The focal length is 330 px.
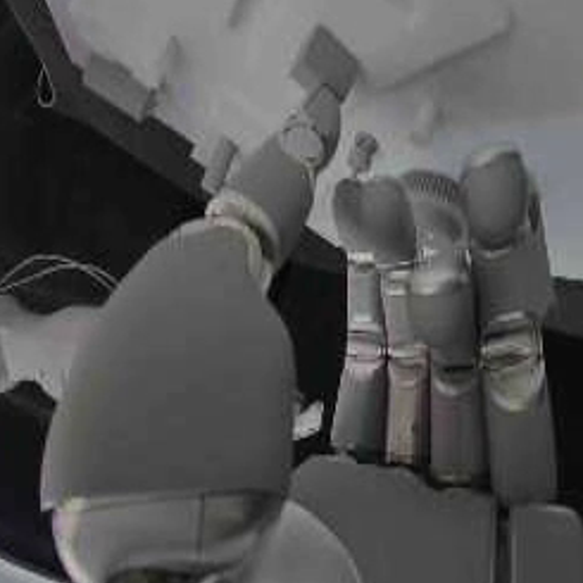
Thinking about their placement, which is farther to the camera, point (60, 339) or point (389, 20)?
point (60, 339)

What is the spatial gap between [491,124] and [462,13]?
52 mm

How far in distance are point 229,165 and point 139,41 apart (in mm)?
101

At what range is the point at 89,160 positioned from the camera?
1.156 m

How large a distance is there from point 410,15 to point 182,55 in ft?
0.525

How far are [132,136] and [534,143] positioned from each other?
0.584 metres

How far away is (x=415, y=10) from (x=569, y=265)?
6.51 inches

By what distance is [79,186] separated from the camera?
3.907 feet

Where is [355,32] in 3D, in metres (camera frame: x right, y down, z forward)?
(0.022, -0.075, 0.098)

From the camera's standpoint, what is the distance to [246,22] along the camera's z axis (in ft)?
0.436

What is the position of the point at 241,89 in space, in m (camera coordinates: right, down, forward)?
(-0.034, -0.103, 0.188)

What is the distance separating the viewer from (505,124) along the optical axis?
10.4 centimetres

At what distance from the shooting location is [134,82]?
0.220 metres

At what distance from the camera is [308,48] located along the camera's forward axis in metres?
0.102

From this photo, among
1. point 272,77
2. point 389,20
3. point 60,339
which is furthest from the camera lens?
point 60,339

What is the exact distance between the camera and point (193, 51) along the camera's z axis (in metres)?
0.173

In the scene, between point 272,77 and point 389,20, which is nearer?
point 389,20

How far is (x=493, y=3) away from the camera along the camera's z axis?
0.062 metres

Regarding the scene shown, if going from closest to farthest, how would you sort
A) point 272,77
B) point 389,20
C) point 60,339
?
1. point 389,20
2. point 272,77
3. point 60,339

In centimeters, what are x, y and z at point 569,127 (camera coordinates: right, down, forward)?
(10.2, -4.8, 8.4)

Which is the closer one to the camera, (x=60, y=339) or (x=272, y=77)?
(x=272, y=77)

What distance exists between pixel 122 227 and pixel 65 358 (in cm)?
102.7

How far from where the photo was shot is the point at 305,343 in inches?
49.21
